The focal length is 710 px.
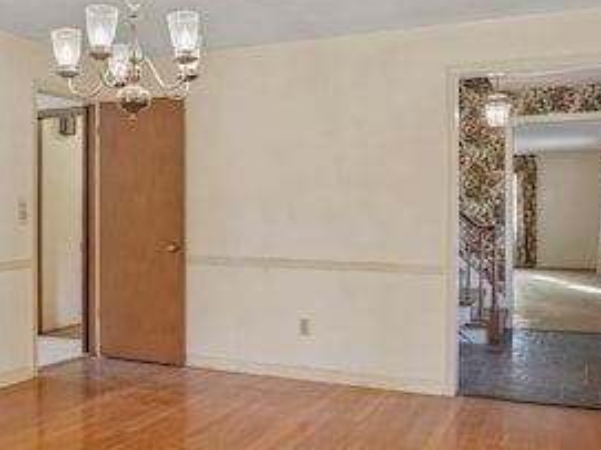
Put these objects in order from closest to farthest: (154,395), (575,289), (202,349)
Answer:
(154,395), (202,349), (575,289)

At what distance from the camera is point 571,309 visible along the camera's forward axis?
9.02 metres

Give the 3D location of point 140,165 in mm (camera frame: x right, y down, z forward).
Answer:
(-1282, -477, 5540)

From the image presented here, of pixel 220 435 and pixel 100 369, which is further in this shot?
pixel 100 369

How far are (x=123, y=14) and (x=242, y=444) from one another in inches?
104

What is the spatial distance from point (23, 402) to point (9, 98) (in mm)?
2066

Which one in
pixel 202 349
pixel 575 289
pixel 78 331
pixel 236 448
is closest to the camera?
pixel 236 448

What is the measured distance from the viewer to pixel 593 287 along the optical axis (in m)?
11.7

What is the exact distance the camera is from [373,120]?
4.95m

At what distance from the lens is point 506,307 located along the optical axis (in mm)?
7610

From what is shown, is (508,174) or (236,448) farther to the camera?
(508,174)

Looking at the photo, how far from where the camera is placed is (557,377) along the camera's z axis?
17.7 ft

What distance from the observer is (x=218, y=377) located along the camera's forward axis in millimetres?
5123

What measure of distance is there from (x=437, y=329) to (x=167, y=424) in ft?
6.23

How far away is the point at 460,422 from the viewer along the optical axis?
13.9ft

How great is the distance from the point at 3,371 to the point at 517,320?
5.56m

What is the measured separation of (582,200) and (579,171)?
1.84 feet

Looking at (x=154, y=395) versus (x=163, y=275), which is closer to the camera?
(x=154, y=395)

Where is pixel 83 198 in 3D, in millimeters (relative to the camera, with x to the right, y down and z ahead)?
(-1844, -225, 5820)

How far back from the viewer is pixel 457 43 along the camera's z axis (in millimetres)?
4764

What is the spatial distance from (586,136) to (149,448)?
1036 cm

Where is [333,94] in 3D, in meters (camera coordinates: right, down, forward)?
(0.21, -0.92, 5.05)

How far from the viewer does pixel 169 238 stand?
5.47m
